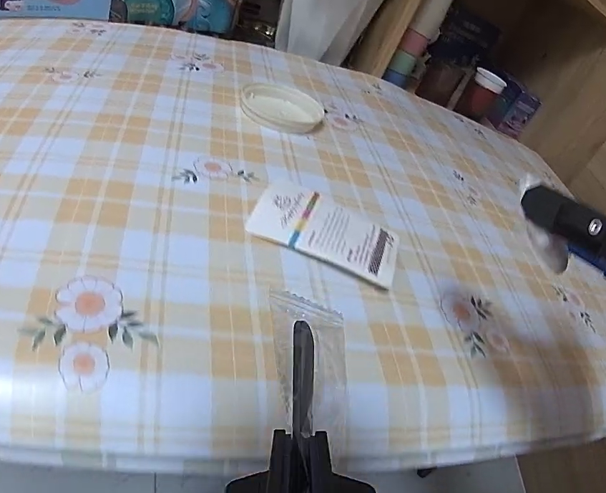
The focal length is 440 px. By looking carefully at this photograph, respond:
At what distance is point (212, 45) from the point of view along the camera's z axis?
0.566 m

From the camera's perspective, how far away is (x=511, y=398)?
0.284 meters

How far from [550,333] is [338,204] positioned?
23.2cm

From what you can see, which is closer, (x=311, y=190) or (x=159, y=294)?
(x=159, y=294)

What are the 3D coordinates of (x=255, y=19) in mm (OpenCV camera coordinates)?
(-92, -471, 819)

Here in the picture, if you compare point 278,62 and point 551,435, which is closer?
point 551,435

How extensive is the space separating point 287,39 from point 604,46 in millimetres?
624

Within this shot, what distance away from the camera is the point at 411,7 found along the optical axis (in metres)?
0.605

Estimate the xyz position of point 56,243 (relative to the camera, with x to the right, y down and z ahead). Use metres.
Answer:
(-0.150, -0.007, 0.240)

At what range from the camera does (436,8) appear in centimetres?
64.1

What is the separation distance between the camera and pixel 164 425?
19.5cm

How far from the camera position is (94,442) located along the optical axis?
18.1cm

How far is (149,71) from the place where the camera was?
1.467 feet

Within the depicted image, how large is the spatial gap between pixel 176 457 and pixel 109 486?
485mm

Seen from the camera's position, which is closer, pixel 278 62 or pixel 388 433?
pixel 388 433

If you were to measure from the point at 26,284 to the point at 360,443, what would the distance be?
211 mm

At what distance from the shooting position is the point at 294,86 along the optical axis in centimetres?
53.7
